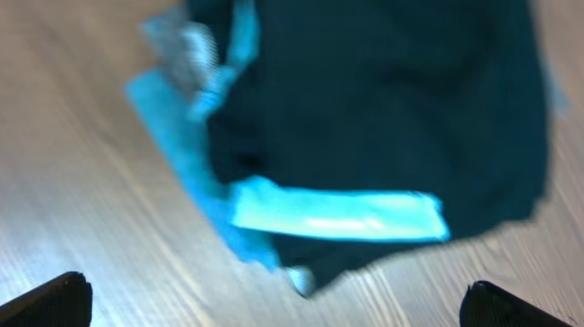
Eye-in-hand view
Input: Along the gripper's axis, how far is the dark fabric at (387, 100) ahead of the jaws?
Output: About 16.4 cm
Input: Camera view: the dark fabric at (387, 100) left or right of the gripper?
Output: Right
